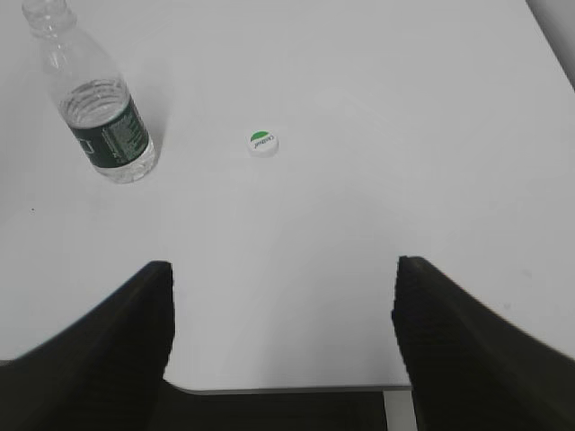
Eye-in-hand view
Taken left-right from the claw, the white cap is located 14 mm left.
The sideways correction needed to align the end effector with the bottle is 145 mm left.
Along where the gripper points, the separation between its tips and the bottle is 246 mm.
